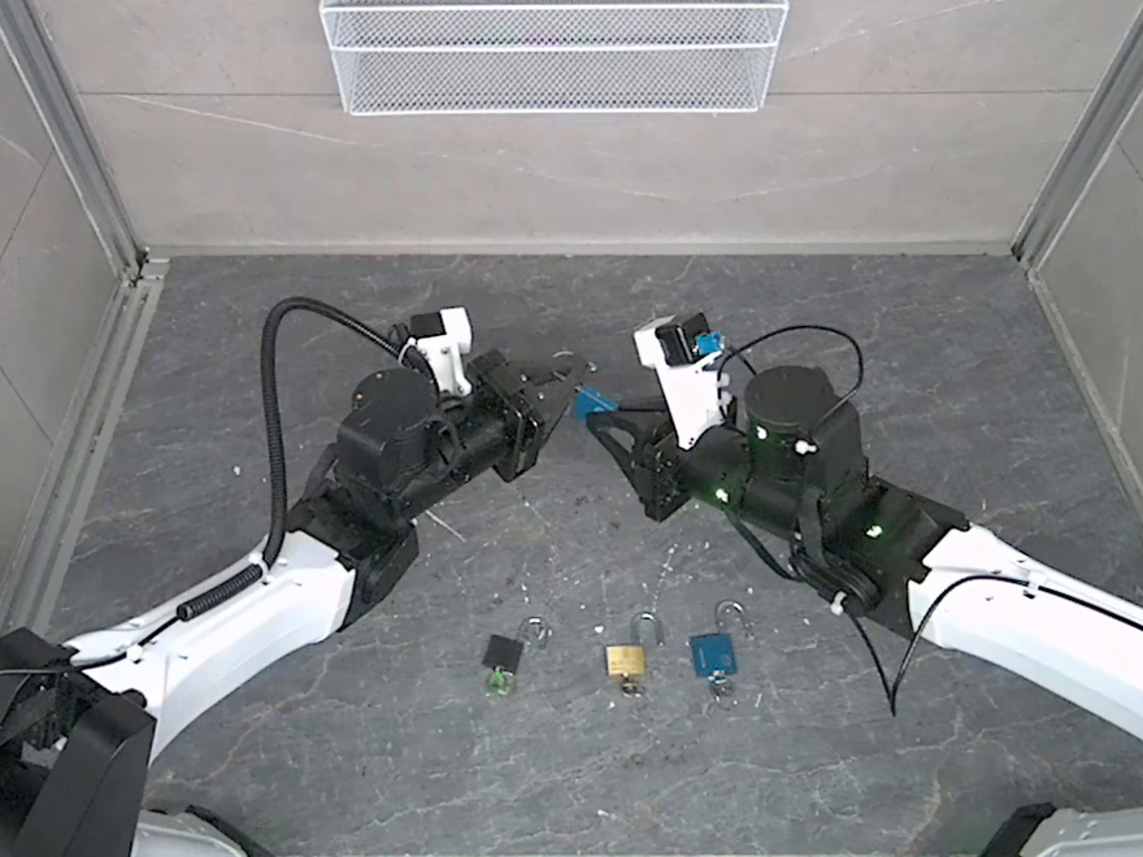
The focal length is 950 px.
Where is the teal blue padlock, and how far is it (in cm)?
(713, 651), 89.4 cm
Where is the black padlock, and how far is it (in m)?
(502, 655), 0.886 m
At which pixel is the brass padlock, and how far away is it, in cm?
(629, 657), 89.2 cm
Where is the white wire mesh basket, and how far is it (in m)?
(399, 44), 0.956 m
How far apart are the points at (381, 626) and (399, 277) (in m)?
0.47
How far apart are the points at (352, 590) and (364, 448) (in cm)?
9.1
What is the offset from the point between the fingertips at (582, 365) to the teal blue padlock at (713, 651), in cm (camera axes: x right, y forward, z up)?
12.9, 10.9, -27.4
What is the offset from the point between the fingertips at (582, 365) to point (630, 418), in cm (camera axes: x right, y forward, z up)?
3.3, -6.9, -3.8
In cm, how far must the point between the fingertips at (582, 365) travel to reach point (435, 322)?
12.6
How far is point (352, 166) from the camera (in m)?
1.16
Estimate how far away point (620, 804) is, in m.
0.81
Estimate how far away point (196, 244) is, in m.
1.26
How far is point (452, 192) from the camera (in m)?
1.20
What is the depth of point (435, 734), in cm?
85.0
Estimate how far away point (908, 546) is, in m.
0.58
